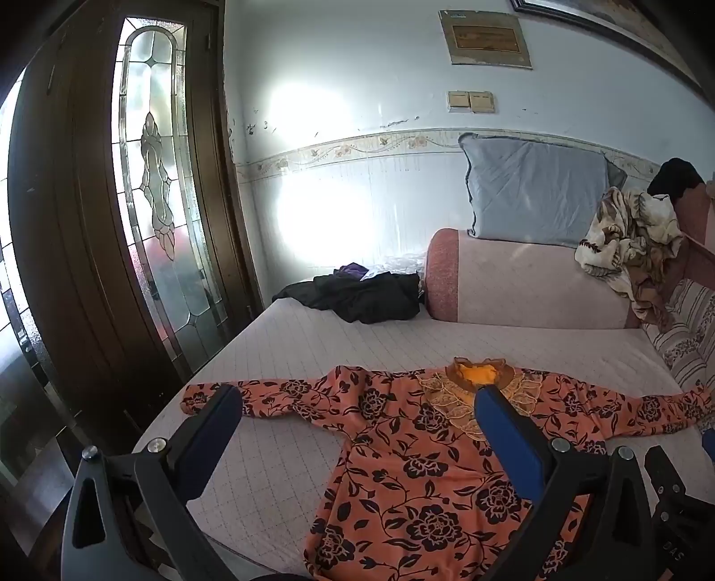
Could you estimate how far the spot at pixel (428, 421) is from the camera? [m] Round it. Somewhere near 0.45 m.
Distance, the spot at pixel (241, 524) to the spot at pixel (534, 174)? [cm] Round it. The distance is about 114 cm.
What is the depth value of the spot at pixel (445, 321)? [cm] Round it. I'd estimate 77 cm.
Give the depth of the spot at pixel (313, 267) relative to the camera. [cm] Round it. 125 cm or so.
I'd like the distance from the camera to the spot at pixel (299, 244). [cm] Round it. Depth: 122 cm.
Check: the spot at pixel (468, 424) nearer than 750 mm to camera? yes
